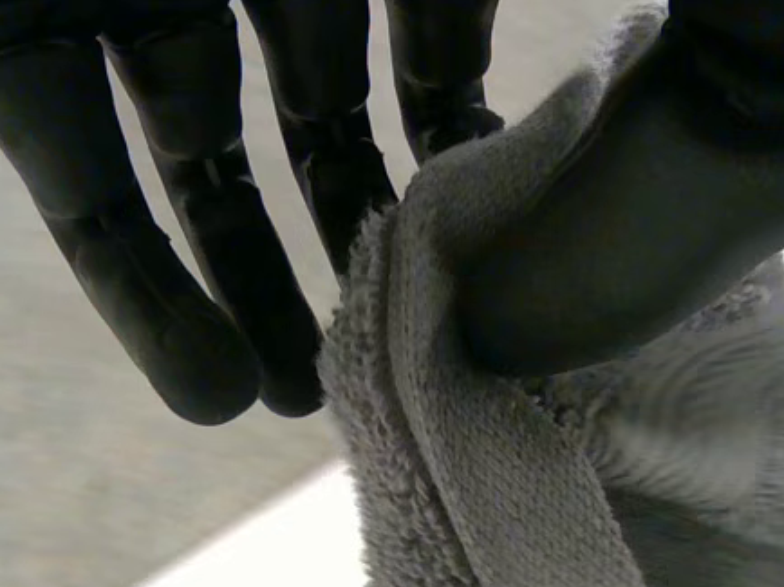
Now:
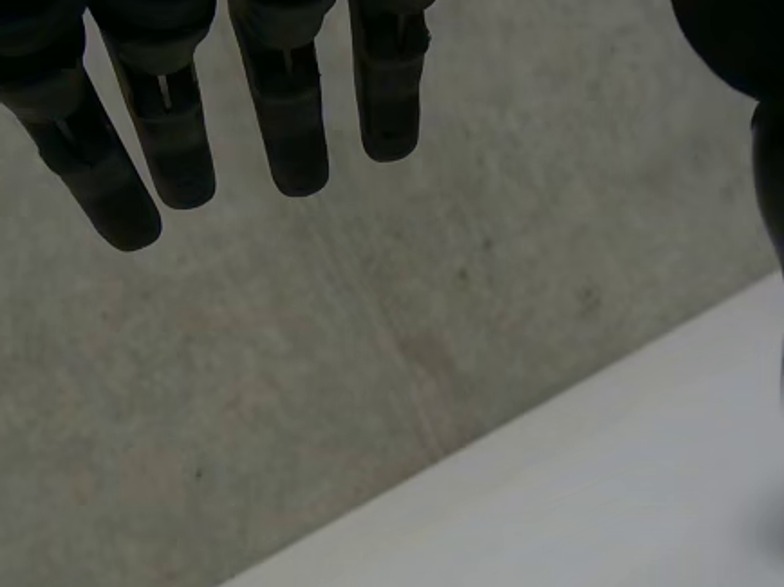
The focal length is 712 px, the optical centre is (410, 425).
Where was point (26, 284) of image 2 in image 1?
out of view
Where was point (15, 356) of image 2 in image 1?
out of view
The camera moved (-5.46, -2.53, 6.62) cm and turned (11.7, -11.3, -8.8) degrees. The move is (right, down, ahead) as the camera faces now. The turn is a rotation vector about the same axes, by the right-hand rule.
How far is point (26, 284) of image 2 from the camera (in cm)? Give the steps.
In image 1: out of view, so can't triangulate
Estimated depth: about 57.2 cm
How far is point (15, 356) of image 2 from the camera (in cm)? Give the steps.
In image 1: out of view, so can't triangulate
Estimated depth: about 57.0 cm
